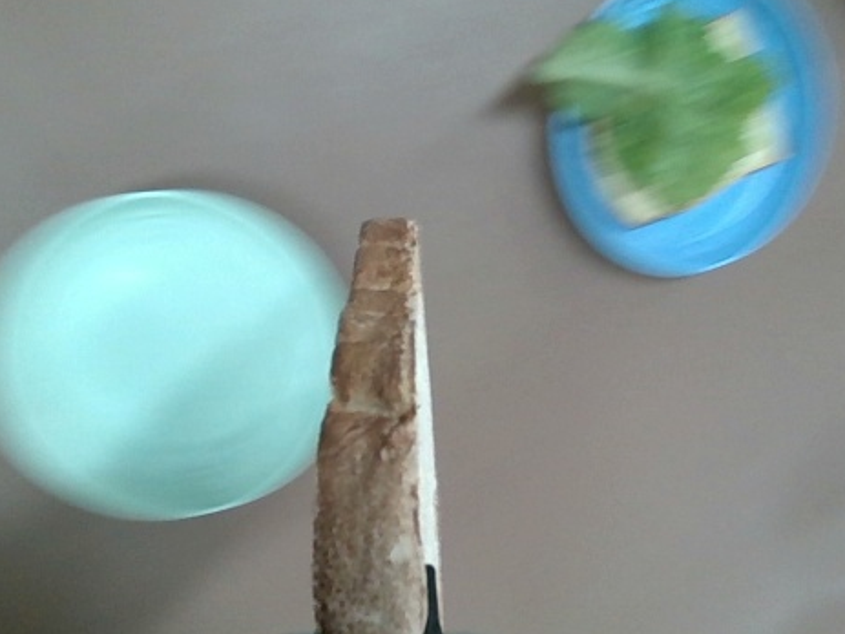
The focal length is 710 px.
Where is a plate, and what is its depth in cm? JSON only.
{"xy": [154, 329], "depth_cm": 42.7}
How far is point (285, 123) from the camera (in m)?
0.427
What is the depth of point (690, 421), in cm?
55.5
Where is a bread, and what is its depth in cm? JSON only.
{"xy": [376, 541], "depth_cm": 11.5}
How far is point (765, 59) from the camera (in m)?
0.487
